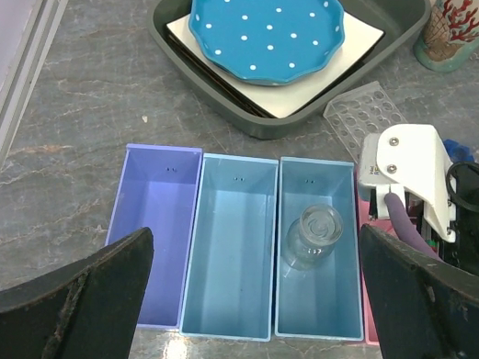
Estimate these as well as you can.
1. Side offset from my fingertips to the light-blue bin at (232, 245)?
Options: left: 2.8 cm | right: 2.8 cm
left: 2.8 cm
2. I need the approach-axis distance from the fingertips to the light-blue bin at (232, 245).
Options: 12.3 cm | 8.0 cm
12.3 cm
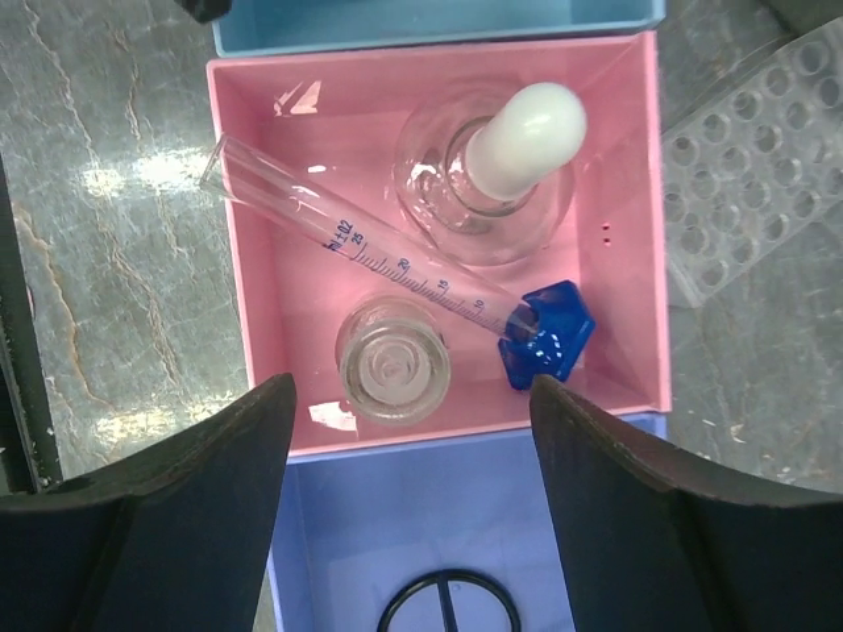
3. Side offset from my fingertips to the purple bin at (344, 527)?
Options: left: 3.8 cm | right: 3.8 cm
left: 3.8 cm
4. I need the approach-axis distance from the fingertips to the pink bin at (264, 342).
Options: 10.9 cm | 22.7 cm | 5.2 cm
5.2 cm
